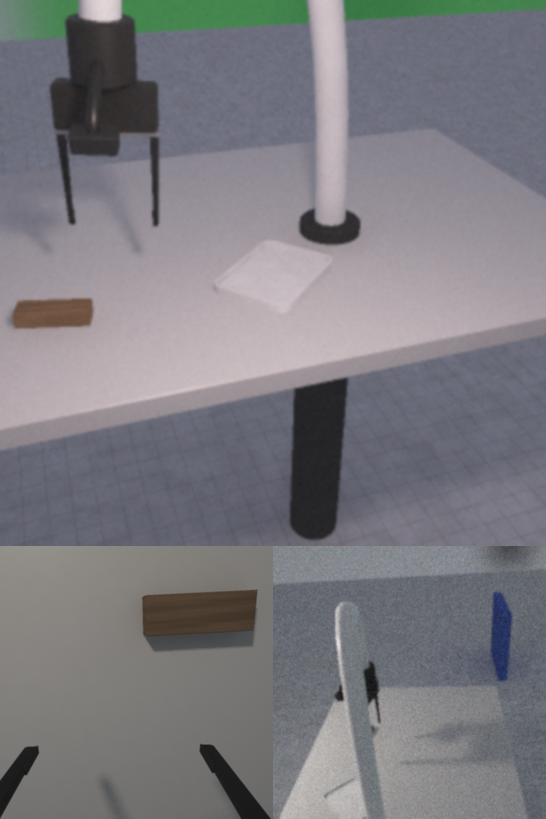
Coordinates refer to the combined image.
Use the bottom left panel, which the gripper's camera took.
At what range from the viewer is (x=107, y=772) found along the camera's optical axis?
9.60 inches

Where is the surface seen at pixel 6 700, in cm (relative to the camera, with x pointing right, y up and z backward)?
(-12.1, -1.7, -21.2)

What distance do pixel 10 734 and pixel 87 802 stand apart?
109 millimetres

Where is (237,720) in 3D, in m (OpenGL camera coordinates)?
(0.100, -0.038, -0.243)

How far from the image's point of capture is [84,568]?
7.47 inches

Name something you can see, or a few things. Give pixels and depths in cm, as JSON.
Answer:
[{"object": "block", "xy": [199, 612], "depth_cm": 18.9}]

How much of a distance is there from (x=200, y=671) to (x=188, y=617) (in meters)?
0.057

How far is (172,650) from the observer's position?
0.709 ft

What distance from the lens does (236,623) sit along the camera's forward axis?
0.195 m

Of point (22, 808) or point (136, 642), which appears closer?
point (136, 642)

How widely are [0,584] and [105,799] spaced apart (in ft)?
0.753

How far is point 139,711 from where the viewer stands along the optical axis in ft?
0.751

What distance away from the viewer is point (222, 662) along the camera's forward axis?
22.4 centimetres

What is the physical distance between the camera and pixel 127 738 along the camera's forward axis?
0.235m

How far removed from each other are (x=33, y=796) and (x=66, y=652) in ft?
0.515

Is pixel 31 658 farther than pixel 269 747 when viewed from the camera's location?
No

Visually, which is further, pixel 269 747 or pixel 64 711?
pixel 269 747

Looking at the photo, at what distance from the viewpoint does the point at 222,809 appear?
27.1 centimetres
